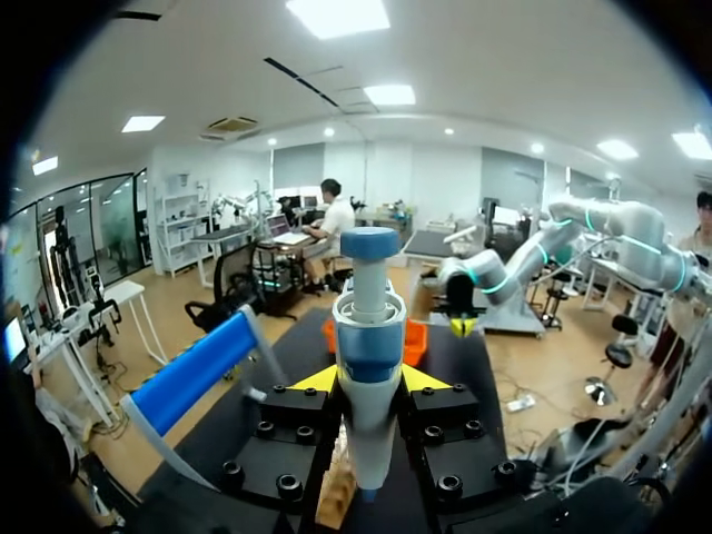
The pipette at (367, 356) lies at a distance from pixel (381, 83) of about 10 feet.
Between the pipette at (367, 356) and pixel (253, 121), the object deeper in the scene is pixel (253, 121).
Along the camera's viewing axis, pixel (435, 223) is 12 feet out.
Pixel (184, 171) and pixel (253, 121) are 6 feet apart.
The direct distance between pixel (214, 398) and pixel (435, 223) works out to 12 feet.
The image puts pixel (468, 95) at a depth of 7 feet.
In terms of distance to the camera, between pixel (284, 119) and pixel (381, 83) the larger belongs to pixel (284, 119).
Pixel (184, 171) appears at a camera distance of 10 feet.
